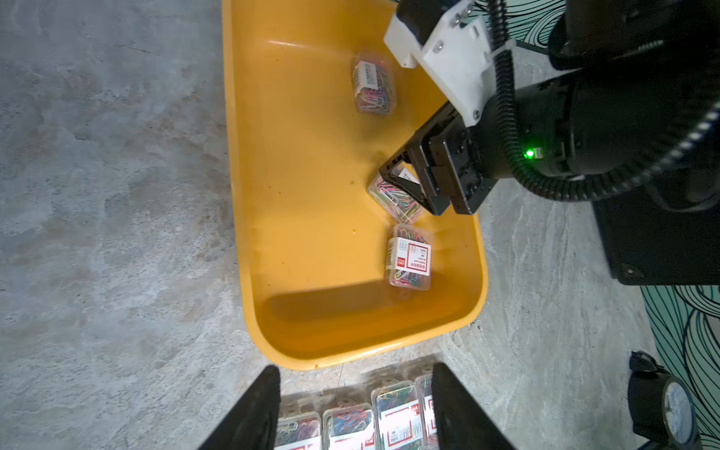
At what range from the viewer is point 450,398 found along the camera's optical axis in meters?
0.076

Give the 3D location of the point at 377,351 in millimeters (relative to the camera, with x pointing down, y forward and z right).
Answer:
(97, 215, 19)

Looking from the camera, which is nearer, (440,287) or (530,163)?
(530,163)

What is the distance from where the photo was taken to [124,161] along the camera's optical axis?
0.773 ft

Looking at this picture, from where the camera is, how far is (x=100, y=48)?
0.245m

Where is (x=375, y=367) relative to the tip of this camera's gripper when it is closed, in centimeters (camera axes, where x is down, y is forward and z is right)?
(9.6, 19.3, 2.3)

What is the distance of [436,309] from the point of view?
11.08 inches

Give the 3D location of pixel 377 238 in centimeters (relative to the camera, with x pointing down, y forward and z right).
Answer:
(1.0, 31.3, 2.7)

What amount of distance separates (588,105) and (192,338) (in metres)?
0.326

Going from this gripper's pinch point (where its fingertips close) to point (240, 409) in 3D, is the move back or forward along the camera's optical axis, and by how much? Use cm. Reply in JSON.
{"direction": "back", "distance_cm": 2.3}

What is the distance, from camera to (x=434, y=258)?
1.089 feet

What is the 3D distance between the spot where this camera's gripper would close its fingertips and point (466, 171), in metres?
0.153

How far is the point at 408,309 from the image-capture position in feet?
0.948

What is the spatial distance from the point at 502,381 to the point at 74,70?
581mm

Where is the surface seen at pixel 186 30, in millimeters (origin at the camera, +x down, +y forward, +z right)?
(-205, 277, -185)

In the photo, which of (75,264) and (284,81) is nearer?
(75,264)

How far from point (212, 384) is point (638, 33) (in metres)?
0.349

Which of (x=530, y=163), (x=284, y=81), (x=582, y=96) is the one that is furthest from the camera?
(x=284, y=81)

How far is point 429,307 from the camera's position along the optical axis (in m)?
0.288

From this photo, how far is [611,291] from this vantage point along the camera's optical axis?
461 millimetres

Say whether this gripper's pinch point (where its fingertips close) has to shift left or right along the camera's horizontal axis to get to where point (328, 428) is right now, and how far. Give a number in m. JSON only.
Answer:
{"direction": "left", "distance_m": 0.026}

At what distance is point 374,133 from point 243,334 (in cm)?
27.1

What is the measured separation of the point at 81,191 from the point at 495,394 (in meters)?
0.505

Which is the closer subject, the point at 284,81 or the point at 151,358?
the point at 151,358

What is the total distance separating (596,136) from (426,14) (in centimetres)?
11.5

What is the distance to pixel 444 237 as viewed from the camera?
32.0cm

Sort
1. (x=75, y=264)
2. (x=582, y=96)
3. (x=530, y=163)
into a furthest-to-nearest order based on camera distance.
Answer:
(x=75, y=264) → (x=530, y=163) → (x=582, y=96)
